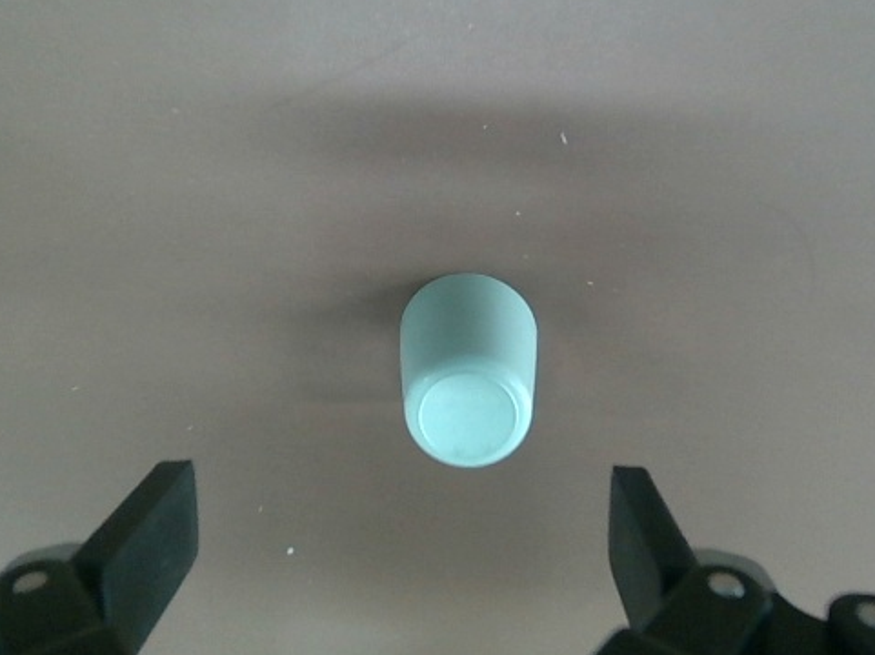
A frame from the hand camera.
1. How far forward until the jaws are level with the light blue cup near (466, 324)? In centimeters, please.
16 cm along the approach axis.
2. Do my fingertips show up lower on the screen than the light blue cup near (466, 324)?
Yes.
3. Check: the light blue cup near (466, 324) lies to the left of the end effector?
no
